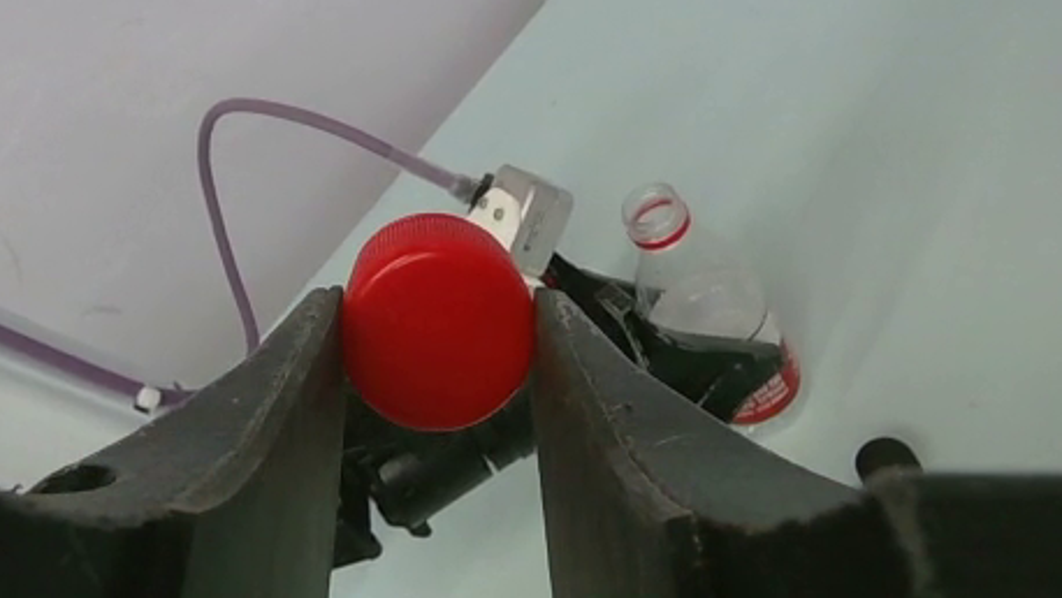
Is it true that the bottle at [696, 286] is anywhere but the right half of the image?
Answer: No
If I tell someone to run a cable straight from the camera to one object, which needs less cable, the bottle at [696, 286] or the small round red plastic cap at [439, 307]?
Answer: The small round red plastic cap
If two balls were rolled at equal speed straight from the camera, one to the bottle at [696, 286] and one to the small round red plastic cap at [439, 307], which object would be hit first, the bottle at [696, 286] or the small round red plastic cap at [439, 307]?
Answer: The small round red plastic cap
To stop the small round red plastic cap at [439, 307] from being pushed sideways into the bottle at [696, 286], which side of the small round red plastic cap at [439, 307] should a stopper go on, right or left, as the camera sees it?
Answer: Right
